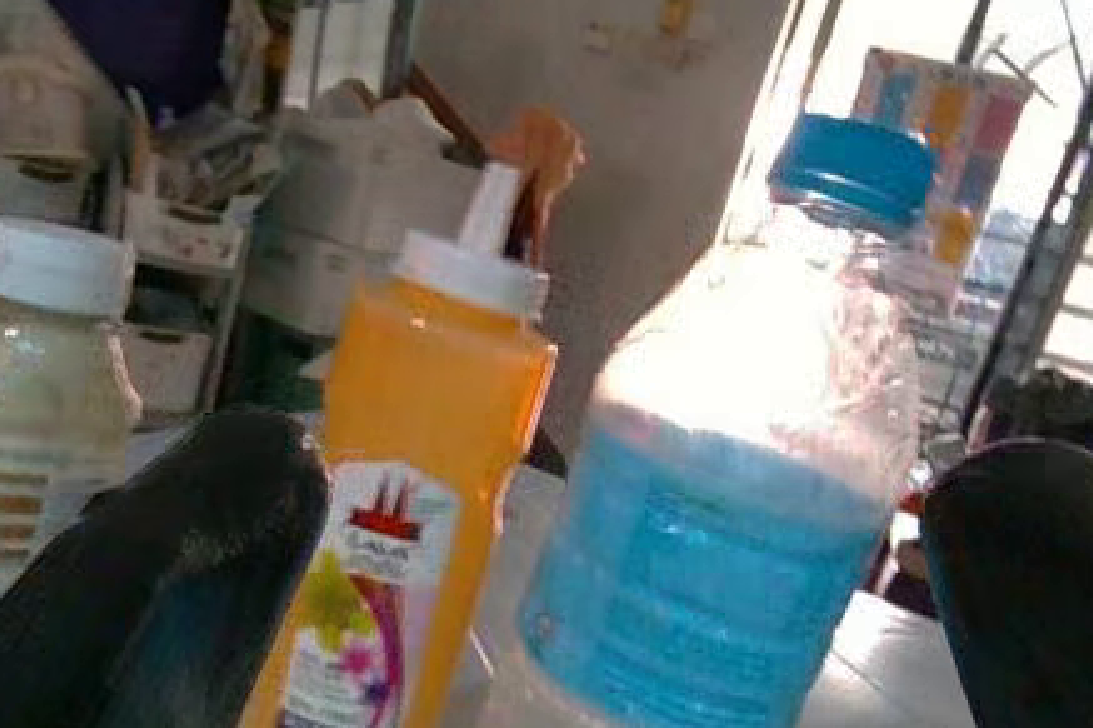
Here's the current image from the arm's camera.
The estimate for the length of the blue cap at pixel 856,163 is 2.7 cm.
The breadth of the blue cap at pixel 856,163 is about 1.5 cm.
